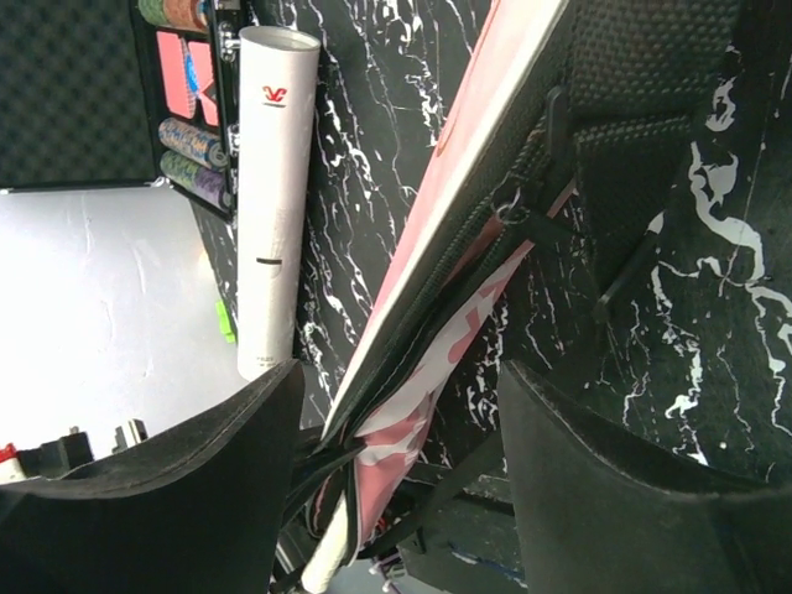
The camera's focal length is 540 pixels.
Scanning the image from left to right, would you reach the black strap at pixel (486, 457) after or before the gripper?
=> after
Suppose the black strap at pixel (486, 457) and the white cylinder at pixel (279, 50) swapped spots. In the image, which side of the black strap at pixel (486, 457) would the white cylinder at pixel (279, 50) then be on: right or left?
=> right
